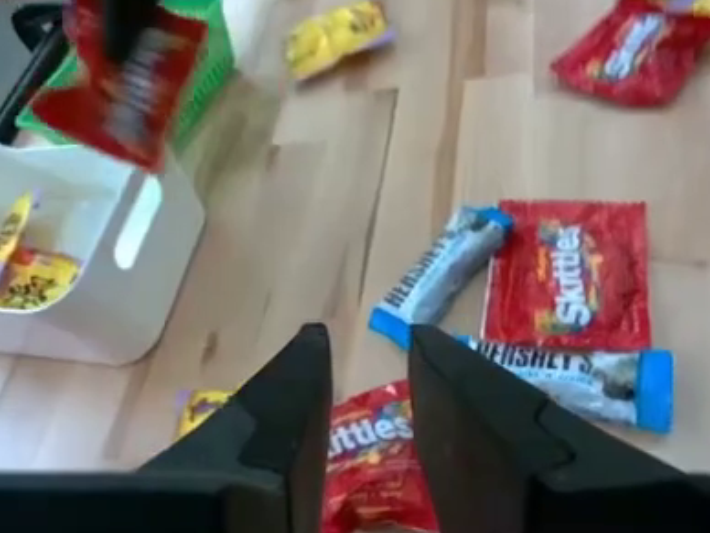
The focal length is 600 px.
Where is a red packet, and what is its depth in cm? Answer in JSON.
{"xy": [570, 268], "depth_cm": 28.4}
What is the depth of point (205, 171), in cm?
42.5
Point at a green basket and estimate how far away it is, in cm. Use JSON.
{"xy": [220, 63], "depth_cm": 46.8}
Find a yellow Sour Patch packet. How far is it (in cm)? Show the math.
Position in the image: (344, 32)
Edges: (285, 59), (384, 14)
Apparent span = √((384 − 285)² + (59 − 14)²) = 109 px
True span ≈ 8.0 cm
Depth = focal length × true span / apparent span = 600 × 8.0 / 109 = 44.0 cm
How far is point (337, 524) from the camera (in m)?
0.243
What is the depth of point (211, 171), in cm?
42.4
